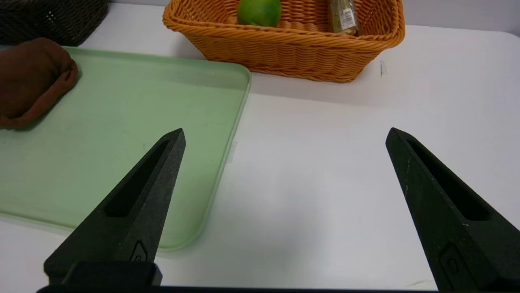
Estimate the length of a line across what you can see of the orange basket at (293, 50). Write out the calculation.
Physical size ≈ 25.8 cm
Edge pixels: (189, 41), (401, 41)
Apparent size = 401 - 189 = 212 px
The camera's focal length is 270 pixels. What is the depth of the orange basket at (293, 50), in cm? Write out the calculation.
Depth = focal length × physical size / apparent size = 270 × 25.8 / 212 = 32.9 cm
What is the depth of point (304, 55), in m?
0.334
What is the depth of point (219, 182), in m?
0.290
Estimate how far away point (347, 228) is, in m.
0.257
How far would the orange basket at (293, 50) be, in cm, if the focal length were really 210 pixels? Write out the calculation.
Depth = focal length × physical size / apparent size = 210 × 25.8 / 212 = 25.6 cm
